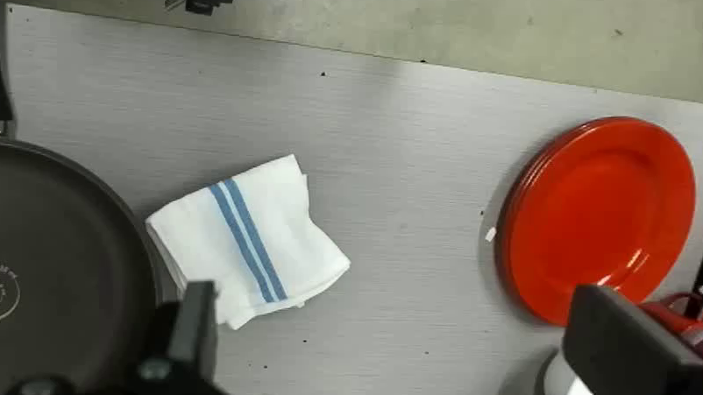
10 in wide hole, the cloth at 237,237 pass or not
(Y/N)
Y

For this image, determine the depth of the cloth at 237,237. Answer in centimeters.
In this image, the depth of the cloth at 237,237 is roughly 65.4 cm.

